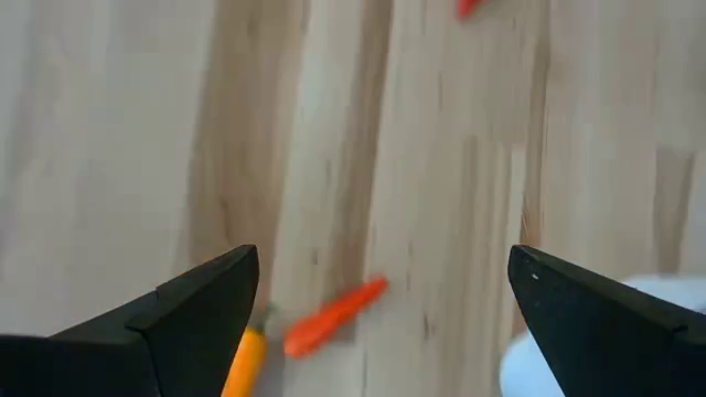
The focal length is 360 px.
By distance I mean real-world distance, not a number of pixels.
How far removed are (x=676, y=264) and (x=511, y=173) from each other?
0.425 feet

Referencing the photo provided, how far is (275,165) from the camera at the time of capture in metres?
0.17

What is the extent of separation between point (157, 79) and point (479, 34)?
0.17 m

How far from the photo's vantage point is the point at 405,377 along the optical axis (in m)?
0.18

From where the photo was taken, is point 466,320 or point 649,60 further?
point 649,60

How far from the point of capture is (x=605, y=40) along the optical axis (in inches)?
8.59

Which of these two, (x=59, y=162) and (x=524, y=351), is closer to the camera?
(x=59, y=162)

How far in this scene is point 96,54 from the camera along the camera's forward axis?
157mm

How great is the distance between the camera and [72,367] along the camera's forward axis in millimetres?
44

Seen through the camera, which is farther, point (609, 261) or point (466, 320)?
point (609, 261)

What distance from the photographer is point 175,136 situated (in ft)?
0.53

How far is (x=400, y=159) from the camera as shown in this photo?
18.6 centimetres

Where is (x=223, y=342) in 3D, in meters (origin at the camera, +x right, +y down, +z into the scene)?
(-0.031, 0.033, 0.084)

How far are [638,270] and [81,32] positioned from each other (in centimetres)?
32.2

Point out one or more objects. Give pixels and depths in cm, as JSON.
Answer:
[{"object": "orange pepper", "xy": [333, 318], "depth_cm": 16.5}]

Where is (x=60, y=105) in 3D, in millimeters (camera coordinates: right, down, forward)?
(-127, -42, 153)

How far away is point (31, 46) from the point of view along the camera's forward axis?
5.96 inches

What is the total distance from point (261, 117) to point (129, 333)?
0.13 m
